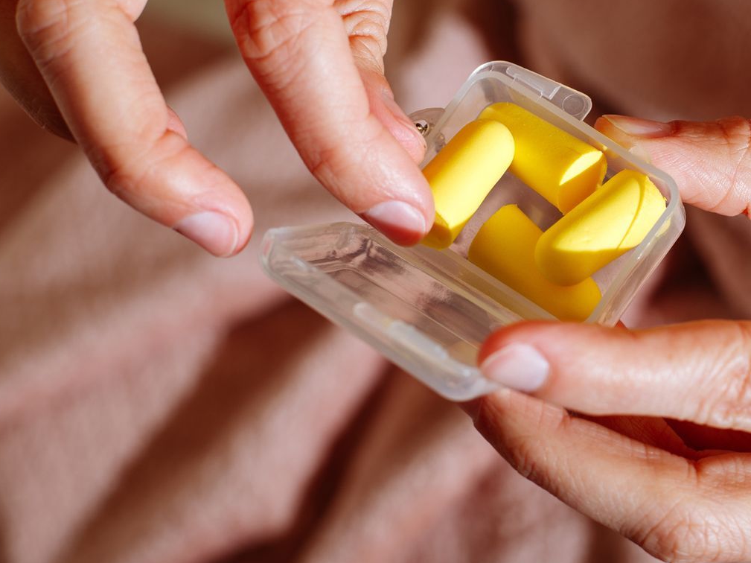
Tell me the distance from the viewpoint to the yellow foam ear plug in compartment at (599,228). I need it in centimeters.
21.0

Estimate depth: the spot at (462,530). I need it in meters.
0.304

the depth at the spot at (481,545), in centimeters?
30.1

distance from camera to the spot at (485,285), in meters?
0.228

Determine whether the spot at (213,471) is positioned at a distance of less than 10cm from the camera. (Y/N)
N

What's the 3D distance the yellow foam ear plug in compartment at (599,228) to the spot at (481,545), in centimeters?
12.1

